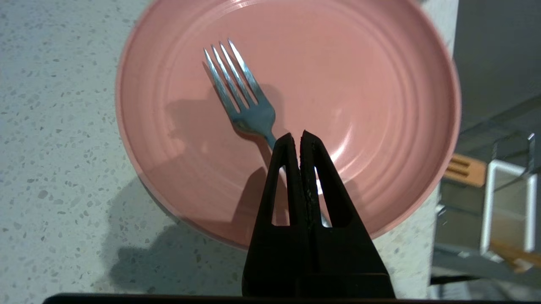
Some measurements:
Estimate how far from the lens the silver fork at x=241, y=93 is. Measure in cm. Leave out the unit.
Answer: 18.0
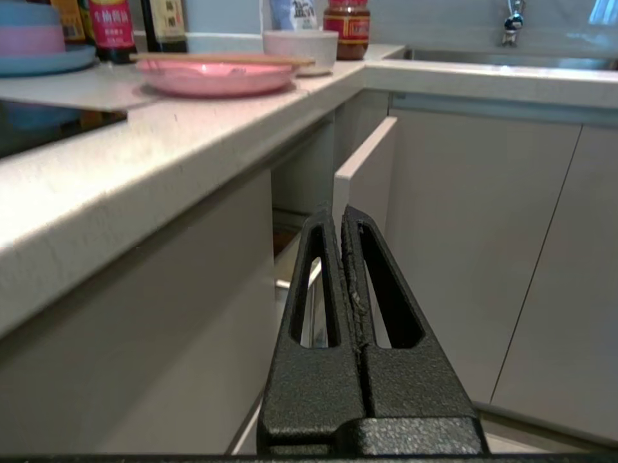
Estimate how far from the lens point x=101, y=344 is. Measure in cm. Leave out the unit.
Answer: 29.3
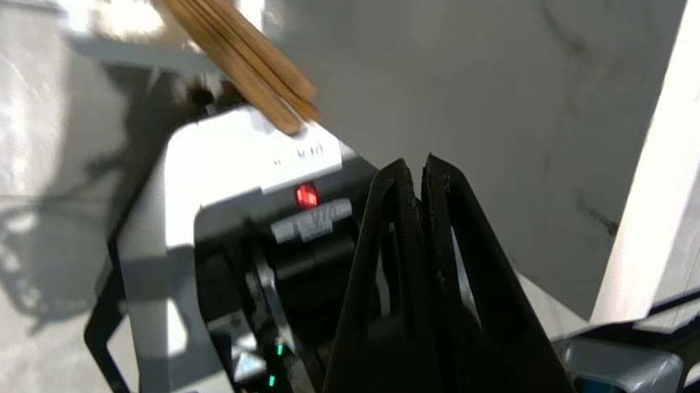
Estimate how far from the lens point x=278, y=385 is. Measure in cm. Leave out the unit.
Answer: 77.8
